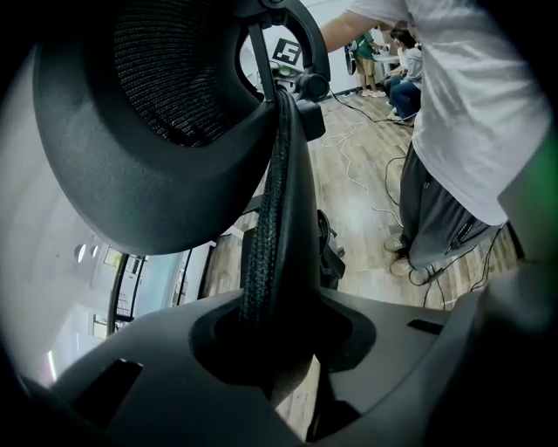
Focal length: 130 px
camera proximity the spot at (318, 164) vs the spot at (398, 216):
spot at (398, 216)
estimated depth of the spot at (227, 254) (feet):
6
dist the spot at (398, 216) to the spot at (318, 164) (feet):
4
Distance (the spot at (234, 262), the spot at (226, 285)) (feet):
1
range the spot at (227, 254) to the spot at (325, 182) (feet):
5
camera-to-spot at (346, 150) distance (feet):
5
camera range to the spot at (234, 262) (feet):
6
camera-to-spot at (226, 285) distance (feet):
5
